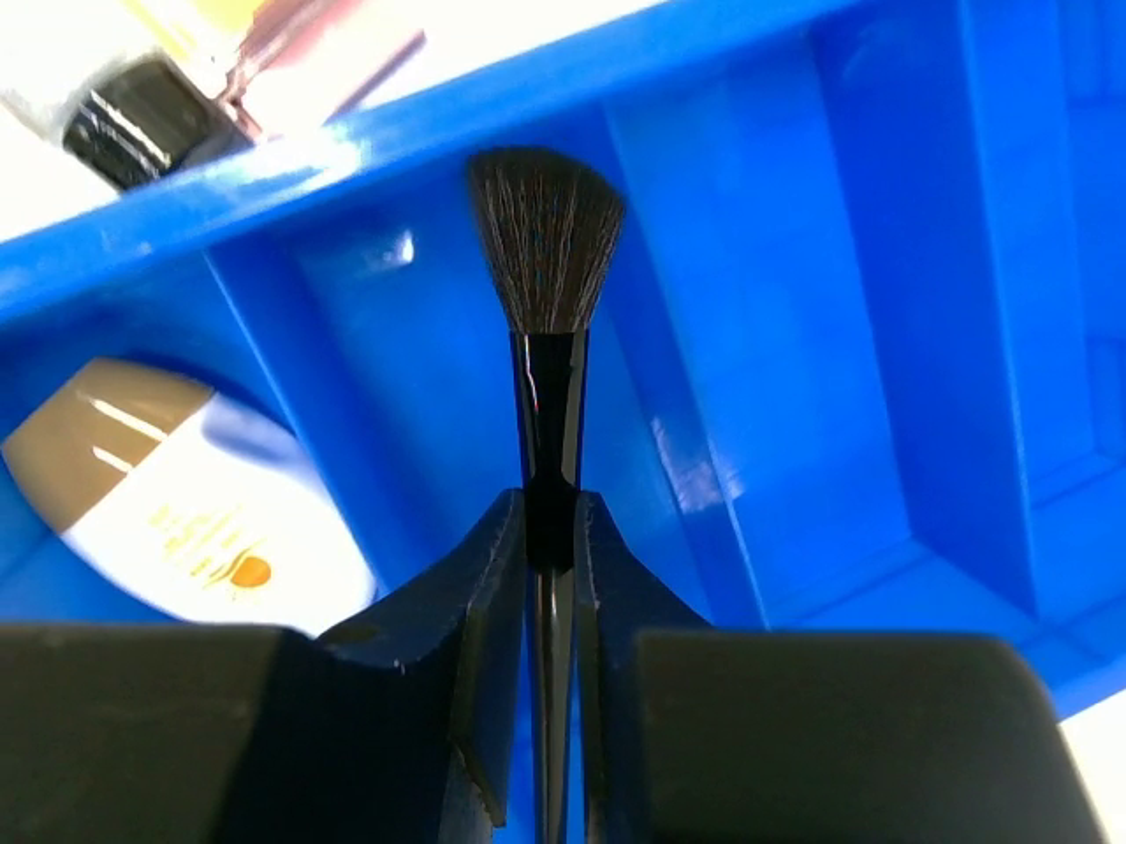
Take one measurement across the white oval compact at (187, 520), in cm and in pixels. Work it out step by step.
Real span ~ 5.6 cm
Opposite edges: (129, 592), (269, 421)
Apparent span = sqrt((269 - 129)**2 + (592 - 421)**2) = 221 px
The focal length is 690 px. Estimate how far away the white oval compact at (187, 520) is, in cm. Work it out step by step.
Distance from the camera = focal length * real span / apparent span = 690 * 5.6 / 221 = 17.5 cm
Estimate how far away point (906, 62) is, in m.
0.17
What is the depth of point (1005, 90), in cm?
21.5
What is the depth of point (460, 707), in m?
0.07
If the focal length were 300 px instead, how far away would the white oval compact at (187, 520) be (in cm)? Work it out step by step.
Distance from the camera = focal length * real span / apparent span = 300 * 5.6 / 221 = 7.6 cm
